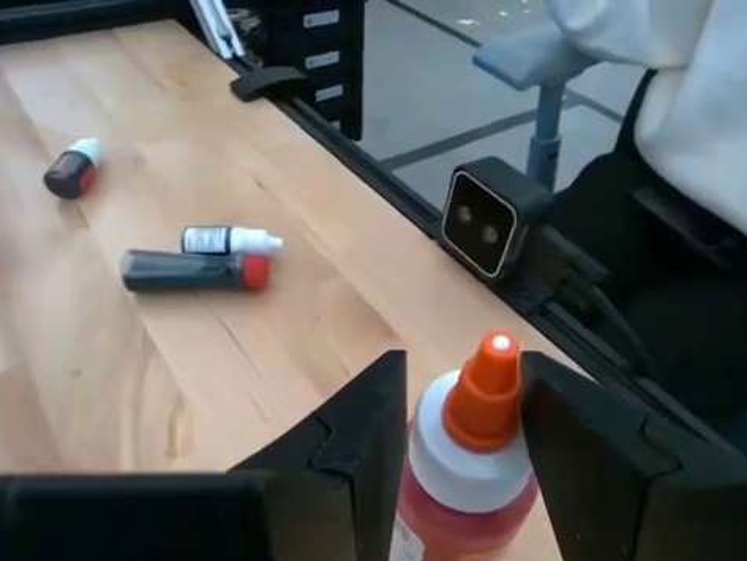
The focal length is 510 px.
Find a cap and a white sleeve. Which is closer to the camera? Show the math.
Cap: at (484, 397), depth ≈ 10.0 cm
White sleeve: at (641, 32), depth ≈ 60.3 cm
Comparison: 10.0 < 60.3
Answer: cap
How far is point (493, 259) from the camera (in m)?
0.255
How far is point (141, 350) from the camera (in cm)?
22.9
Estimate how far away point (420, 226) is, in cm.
30.3
